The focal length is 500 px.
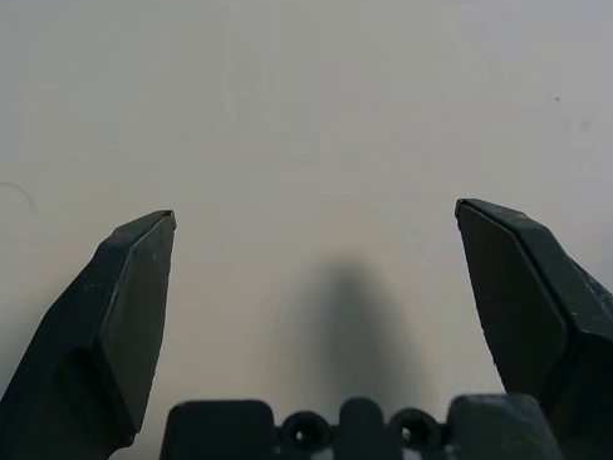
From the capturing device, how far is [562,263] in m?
0.09

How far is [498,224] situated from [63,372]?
0.09 m

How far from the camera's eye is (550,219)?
0.17 meters

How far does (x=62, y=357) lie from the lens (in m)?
0.07

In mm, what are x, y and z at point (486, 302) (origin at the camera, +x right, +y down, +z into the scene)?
(39, 16, 111)

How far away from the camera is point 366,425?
0.208 ft

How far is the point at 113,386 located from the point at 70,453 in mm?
11

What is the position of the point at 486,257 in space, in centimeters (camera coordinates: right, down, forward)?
(3.9, 0.6, 11.1)

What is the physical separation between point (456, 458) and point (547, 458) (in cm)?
1.0

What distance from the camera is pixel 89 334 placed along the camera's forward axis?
3.10 inches

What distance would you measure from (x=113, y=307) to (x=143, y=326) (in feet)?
0.05

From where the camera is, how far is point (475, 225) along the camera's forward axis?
0.383 ft

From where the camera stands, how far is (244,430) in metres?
0.06

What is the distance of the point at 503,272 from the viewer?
104mm

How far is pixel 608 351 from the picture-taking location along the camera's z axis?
77 millimetres

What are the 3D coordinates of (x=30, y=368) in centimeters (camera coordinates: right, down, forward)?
(-4.1, 2.1, 7.3)
